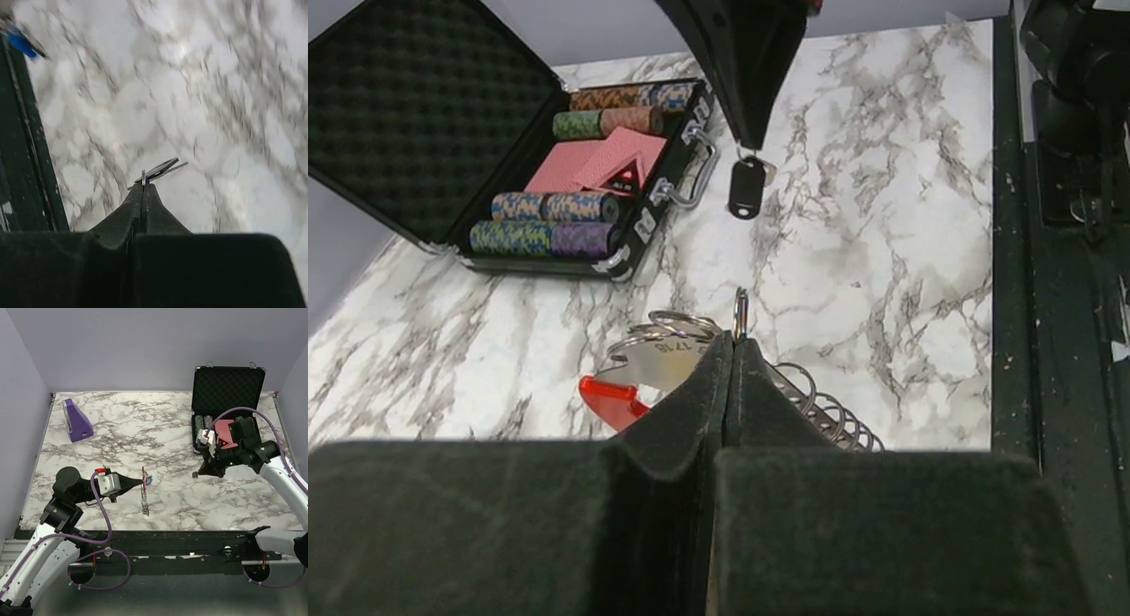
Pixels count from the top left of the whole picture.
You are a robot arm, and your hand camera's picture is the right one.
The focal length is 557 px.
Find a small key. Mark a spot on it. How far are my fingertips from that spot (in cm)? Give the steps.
Where the fingertips would meet: at (735, 353), depth: about 14.9 cm
Small key: at (746, 187), depth: about 33.9 cm
Ahead = object depth - fingertip depth = 33.9 - 14.9 = 19.0 cm
Right of the fingertips: about -0.2 cm
Down from the fingertips: about -7.7 cm
Total distance = sqrt(ahead^2 + right^2 + down^2) = sqrt(19.0^2 + (-0.2)^2 + (-7.7)^2) = 20.5 cm
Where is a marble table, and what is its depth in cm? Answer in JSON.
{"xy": [898, 220], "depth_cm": 50.8}
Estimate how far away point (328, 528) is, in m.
0.03
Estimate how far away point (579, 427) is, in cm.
45.4
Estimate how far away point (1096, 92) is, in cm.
41.1
